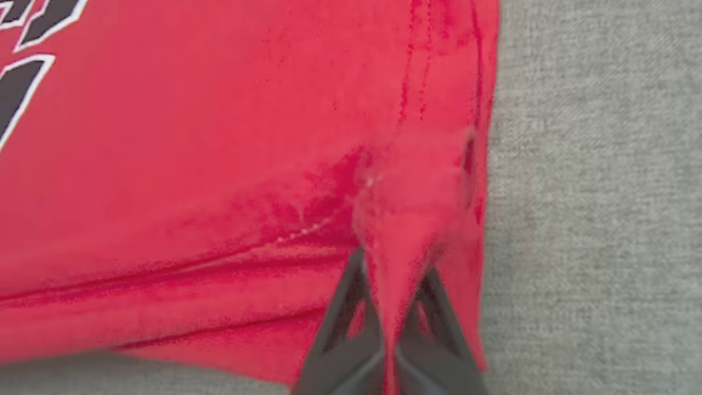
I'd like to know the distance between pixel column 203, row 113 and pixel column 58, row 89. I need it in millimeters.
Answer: Roughly 63 millimeters
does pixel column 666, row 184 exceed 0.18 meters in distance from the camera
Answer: No
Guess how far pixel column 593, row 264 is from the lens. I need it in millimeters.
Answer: Roughly 120 millimeters
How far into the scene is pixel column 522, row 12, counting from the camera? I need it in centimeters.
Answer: Roughly 14.7 centimeters
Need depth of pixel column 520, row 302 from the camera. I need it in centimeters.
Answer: Roughly 12.4 centimeters
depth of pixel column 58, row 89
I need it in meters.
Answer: Roughly 0.203 meters
